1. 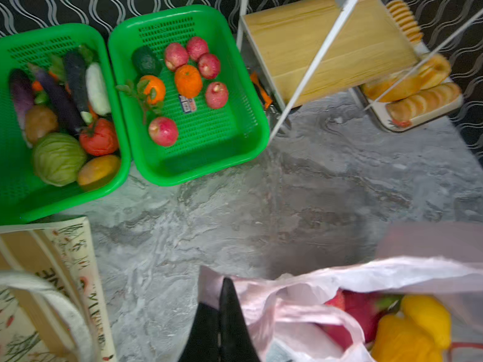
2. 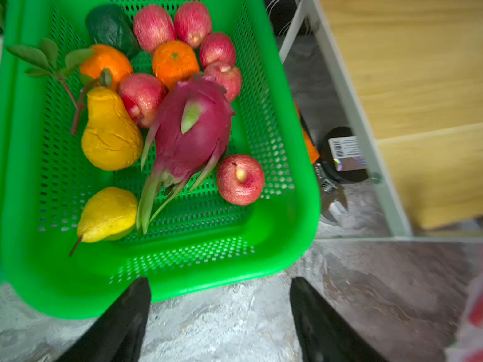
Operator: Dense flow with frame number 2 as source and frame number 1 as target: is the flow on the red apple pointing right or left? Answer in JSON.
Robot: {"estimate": "left"}
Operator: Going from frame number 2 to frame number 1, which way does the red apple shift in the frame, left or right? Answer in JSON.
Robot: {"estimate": "left"}
